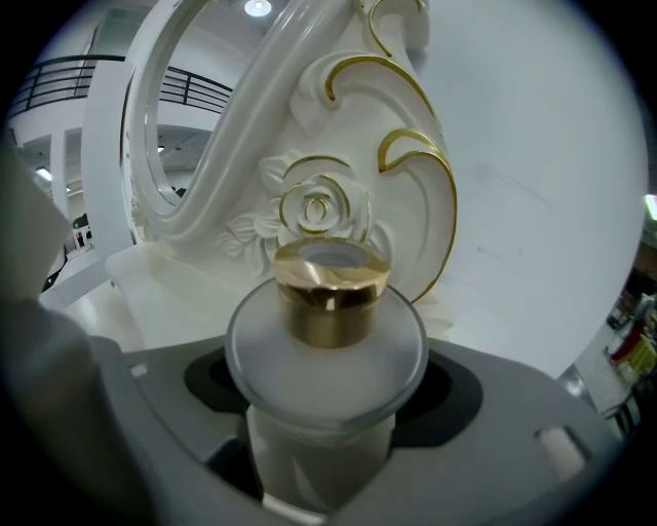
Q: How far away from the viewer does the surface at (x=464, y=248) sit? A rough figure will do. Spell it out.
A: three inches
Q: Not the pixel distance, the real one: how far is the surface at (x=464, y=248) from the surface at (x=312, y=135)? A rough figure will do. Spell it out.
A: five inches
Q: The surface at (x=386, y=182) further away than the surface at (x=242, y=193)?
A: nope
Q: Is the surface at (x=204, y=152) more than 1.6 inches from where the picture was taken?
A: yep
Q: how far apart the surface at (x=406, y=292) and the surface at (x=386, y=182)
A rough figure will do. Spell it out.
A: three inches
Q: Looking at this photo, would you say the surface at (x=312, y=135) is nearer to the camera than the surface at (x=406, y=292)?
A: yep
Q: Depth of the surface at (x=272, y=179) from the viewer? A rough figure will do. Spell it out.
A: four inches
